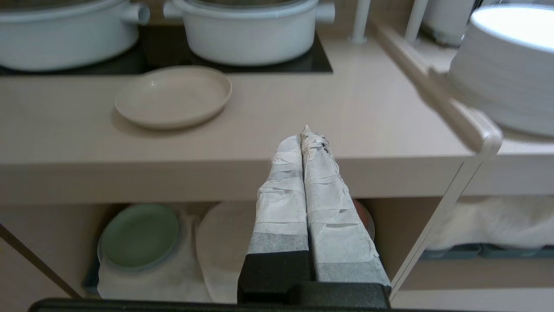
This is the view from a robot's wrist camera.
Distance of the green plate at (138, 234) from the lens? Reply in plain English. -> The green plate at (138, 234) appears at a camera distance of 76.5 cm.
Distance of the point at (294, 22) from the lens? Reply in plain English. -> The point at (294, 22) appears at a camera distance of 57.1 cm.
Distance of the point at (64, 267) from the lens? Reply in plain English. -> The point at (64, 267) appears at a camera distance of 63.7 cm.
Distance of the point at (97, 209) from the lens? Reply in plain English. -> The point at (97, 209) appears at a camera distance of 75.8 cm.
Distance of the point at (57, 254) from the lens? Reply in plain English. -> The point at (57, 254) appears at a camera distance of 61.8 cm.
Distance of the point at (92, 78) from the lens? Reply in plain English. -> The point at (92, 78) appears at a camera distance of 56.3 cm.
